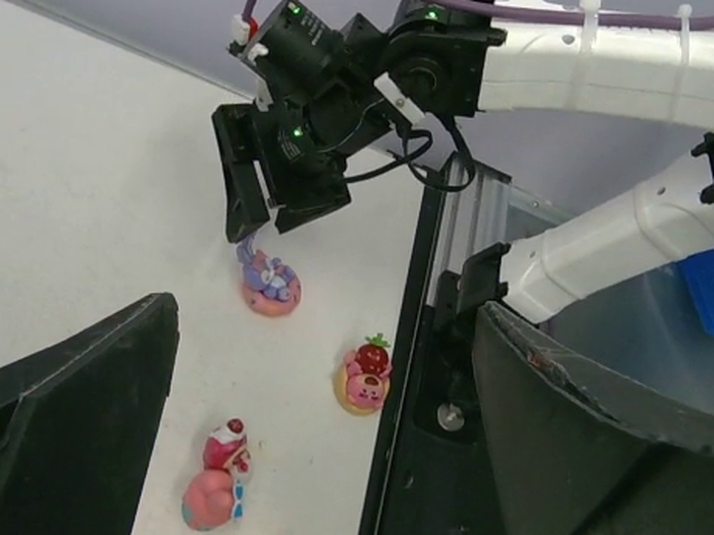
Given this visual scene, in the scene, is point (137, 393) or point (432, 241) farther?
point (432, 241)

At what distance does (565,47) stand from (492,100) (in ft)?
0.170

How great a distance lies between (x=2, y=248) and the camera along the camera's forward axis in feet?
1.860

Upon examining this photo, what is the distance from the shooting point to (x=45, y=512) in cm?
8.7

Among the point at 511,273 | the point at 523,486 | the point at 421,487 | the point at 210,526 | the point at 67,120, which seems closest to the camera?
the point at 523,486

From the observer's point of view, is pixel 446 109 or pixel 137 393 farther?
pixel 446 109

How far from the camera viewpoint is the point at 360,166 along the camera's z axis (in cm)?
78.7

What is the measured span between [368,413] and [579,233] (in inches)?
10.22

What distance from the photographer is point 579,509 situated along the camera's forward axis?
0.085 m

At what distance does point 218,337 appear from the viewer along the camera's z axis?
0.595 metres

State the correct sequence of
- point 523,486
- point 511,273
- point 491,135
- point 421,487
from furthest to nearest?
1. point 491,135
2. point 421,487
3. point 511,273
4. point 523,486

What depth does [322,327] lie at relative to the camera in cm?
64.0

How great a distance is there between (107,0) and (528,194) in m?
0.626

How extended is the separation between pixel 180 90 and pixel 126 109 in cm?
7.7

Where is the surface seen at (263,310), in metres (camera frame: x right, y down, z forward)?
(-0.094, 0.043, 0.612)

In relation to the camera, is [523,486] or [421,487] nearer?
[523,486]

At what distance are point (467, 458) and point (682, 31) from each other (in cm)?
42.7

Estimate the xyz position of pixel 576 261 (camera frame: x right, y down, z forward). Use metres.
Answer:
(0.177, -0.005, 0.494)

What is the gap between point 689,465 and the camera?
0.192 ft

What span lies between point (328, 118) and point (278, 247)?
276mm

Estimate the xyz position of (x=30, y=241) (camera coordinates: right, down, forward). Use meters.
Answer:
(-0.317, -0.026, 0.580)

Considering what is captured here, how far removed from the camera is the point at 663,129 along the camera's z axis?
746 millimetres

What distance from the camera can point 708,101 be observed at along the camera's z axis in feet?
1.170
